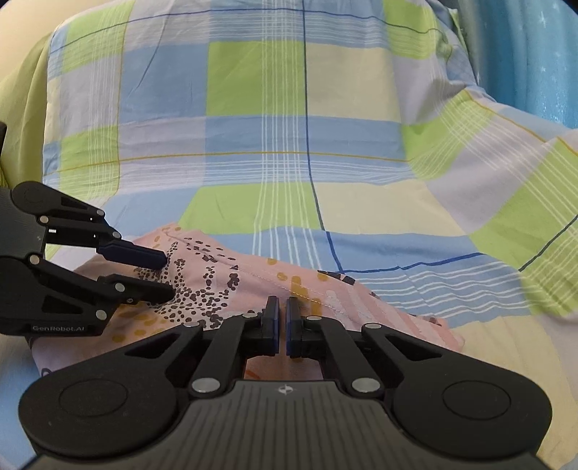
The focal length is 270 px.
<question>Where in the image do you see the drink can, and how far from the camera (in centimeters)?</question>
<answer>I can't find the drink can in this picture.</answer>
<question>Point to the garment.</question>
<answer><224, 289></answer>
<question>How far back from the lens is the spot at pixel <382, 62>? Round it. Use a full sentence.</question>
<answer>The spot at pixel <382, 62> appears at a camera distance of 39 centimeters.</answer>
